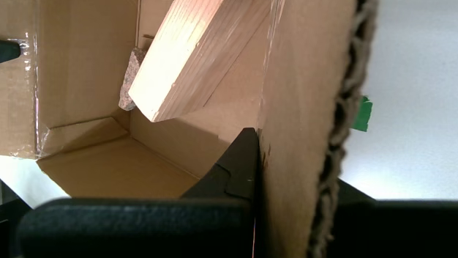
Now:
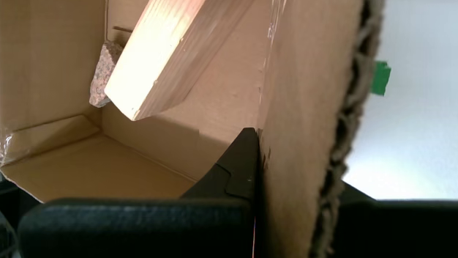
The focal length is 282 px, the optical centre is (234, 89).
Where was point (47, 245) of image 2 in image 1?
on the gripper
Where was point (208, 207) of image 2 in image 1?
on the gripper
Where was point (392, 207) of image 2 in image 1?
on the gripper
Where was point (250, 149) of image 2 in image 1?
on the gripper
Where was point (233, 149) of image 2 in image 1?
on the gripper
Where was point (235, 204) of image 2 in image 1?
on the gripper
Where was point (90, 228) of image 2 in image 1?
on the gripper
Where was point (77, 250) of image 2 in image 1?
on the gripper
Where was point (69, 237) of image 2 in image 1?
on the gripper
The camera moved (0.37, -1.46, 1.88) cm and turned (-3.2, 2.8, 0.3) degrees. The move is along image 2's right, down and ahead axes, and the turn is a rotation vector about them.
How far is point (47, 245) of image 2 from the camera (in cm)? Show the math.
In image 1: it moves with the camera, so can't triangulate
Estimated depth ≈ 3.4 cm
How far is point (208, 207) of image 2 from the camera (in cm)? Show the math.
In image 1: it moves with the camera, so can't triangulate
Estimated depth ≈ 3.3 cm
